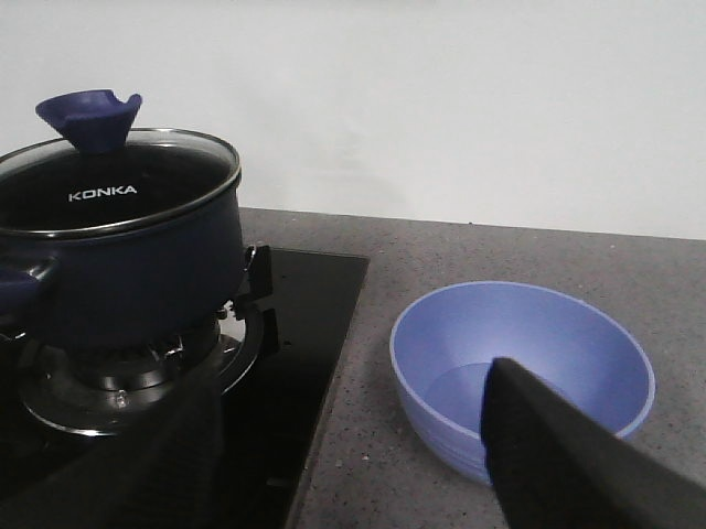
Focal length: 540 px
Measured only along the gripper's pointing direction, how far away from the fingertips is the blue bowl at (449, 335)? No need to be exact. 241 mm
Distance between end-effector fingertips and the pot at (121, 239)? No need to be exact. 223 mm
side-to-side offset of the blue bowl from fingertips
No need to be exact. 69 mm right
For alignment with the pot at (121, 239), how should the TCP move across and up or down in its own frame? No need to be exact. 126 mm left, then 26 mm down
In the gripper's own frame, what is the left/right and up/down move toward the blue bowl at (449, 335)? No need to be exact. 69 mm right, then 120 mm down
